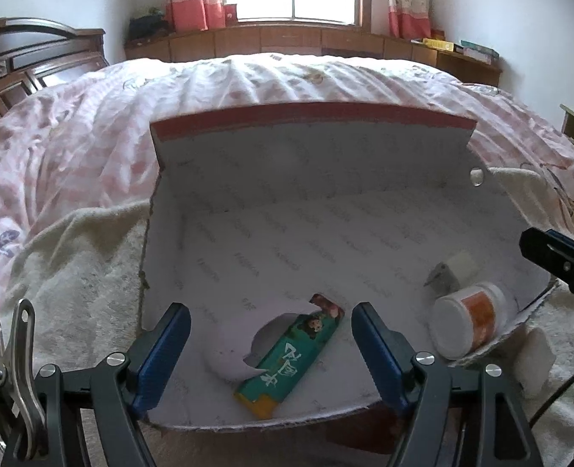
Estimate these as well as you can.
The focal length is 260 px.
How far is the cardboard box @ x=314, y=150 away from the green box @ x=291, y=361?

5.5 inches

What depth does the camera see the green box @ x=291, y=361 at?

5.0 inches

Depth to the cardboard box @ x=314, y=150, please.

7.2 inches

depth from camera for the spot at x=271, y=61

18.8 inches

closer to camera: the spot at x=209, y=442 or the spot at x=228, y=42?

the spot at x=209, y=442

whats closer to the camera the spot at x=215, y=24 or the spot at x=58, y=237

the spot at x=58, y=237

